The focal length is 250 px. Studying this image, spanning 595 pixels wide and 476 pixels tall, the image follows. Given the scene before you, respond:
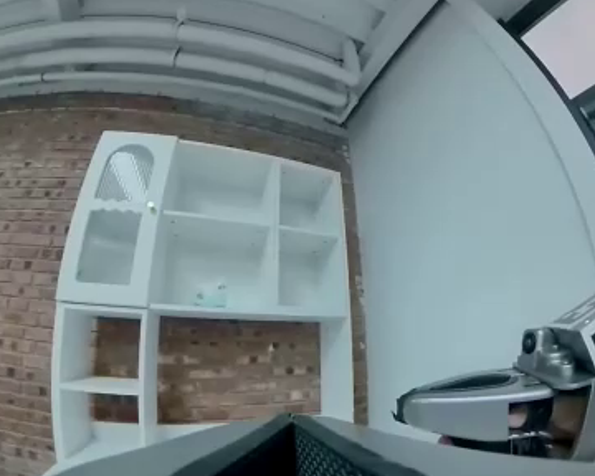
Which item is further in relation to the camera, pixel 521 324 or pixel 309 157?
pixel 309 157

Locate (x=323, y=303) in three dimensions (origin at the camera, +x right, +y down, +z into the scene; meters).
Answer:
(0.109, 0.274, 1.023)

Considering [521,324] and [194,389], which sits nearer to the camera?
[521,324]

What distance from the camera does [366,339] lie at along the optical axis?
1.235 metres

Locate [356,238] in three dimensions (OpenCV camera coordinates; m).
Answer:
(0.343, 0.000, 1.451)

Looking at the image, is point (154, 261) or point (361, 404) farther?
point (361, 404)

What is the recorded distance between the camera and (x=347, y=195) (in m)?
1.552

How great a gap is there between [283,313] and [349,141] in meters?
1.383

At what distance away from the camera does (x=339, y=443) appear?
2.46 inches

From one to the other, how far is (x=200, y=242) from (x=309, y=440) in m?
1.037

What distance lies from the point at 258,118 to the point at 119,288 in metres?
1.294

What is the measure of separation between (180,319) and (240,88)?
4.204 feet

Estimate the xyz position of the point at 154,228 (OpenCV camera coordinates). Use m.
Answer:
(-0.454, -0.042, 0.743)

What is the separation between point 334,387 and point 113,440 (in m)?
0.886

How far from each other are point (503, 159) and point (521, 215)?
8.64 inches

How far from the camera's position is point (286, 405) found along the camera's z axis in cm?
95.3

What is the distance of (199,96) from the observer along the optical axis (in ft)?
4.658

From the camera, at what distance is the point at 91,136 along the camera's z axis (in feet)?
3.643

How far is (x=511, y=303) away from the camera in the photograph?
0.638 meters

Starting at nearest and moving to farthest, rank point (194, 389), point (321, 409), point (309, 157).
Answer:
point (194, 389)
point (321, 409)
point (309, 157)

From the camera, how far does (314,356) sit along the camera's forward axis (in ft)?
3.585

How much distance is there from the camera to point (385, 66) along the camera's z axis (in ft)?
4.747

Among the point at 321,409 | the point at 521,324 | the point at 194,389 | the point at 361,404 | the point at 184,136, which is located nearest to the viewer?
the point at 521,324
